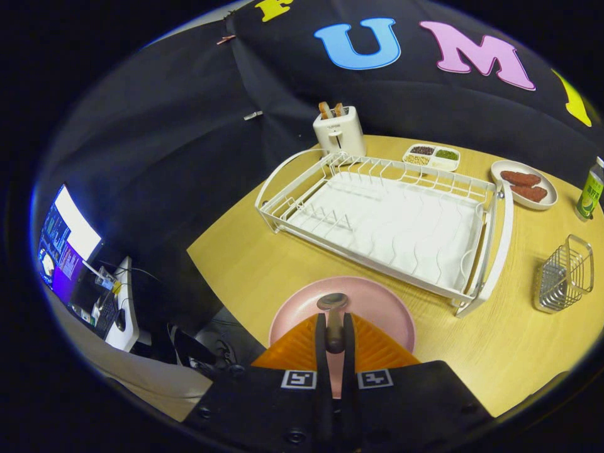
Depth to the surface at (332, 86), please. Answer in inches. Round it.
around 25 in
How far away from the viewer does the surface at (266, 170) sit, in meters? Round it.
around 1.04 m
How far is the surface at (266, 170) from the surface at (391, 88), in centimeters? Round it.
around 74 cm
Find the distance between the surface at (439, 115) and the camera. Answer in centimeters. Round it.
around 48 cm
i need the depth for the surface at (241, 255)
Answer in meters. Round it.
around 0.44 m
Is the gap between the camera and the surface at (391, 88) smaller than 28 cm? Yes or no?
no
